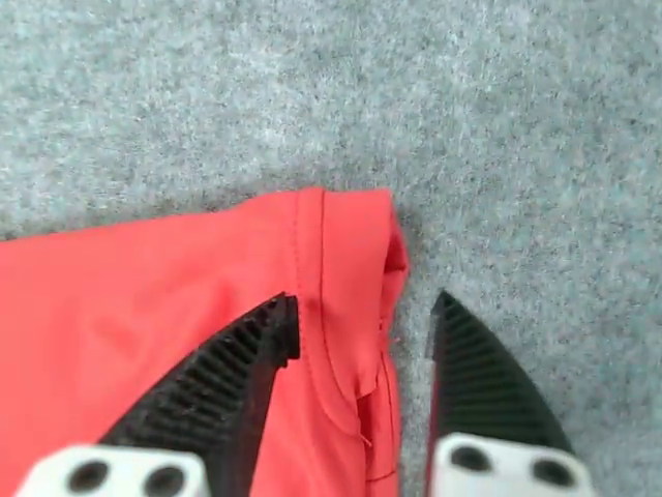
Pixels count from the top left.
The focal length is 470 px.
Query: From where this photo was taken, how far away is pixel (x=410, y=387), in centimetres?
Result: 16.4 centimetres
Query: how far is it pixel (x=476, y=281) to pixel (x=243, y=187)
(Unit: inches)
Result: 3.3 inches
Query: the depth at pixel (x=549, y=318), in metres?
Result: 0.157 metres
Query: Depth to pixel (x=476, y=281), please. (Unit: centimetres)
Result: 15.6 centimetres
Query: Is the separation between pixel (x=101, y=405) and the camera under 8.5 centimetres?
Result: Nope
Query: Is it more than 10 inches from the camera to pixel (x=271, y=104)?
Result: Nope
